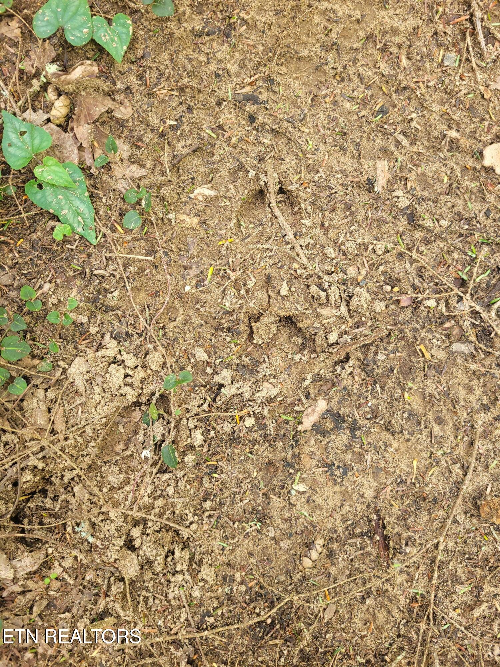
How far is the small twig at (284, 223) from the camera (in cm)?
49.9
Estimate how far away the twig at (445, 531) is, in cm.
53.8
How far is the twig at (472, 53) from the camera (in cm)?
62.8
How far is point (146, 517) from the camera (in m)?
0.51
